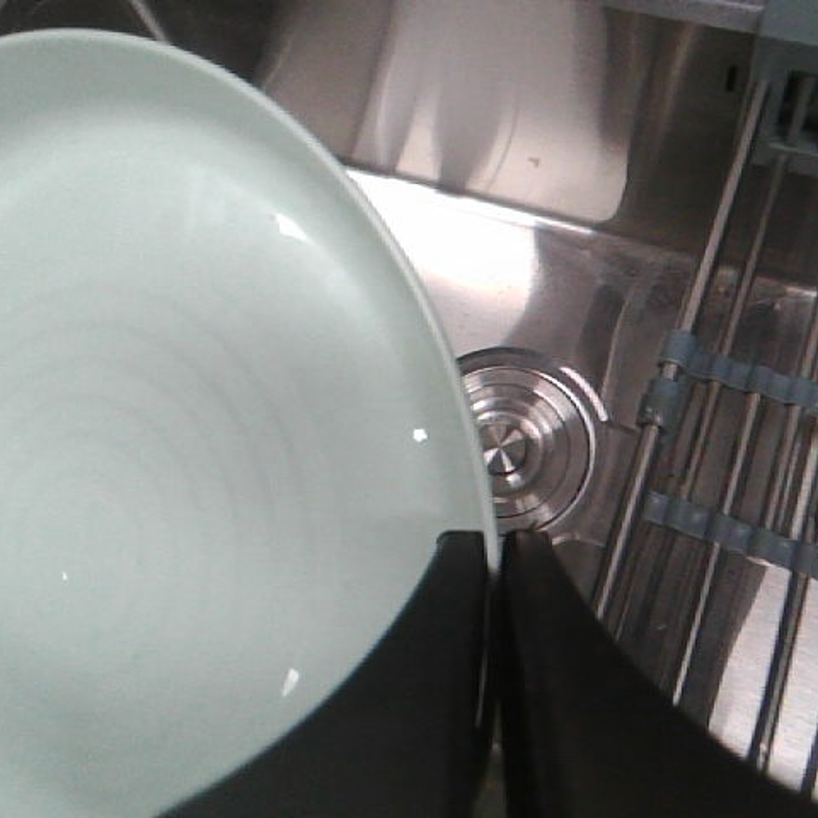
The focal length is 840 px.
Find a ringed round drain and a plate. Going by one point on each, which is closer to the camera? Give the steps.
Ringed round drain: at (534, 416), depth ~ 53.3 cm
Plate: at (215, 447), depth ~ 15.5 cm
Compare the depths: 15.5 < 53.3
Closer to the camera: plate
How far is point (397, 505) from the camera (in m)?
0.144
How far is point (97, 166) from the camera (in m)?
0.165
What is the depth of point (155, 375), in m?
0.160
